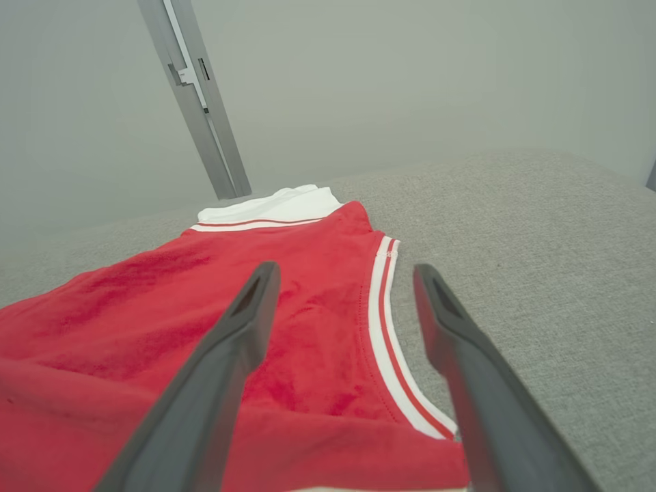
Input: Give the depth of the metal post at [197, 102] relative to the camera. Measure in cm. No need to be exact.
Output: 62 cm
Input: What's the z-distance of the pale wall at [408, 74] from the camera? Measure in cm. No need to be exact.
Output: 62 cm
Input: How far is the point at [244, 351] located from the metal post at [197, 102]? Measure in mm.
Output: 650 mm
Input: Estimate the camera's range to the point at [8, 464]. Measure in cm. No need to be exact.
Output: 16 cm
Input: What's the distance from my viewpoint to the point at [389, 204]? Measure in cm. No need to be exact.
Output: 33 cm
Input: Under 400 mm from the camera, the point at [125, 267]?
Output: Yes
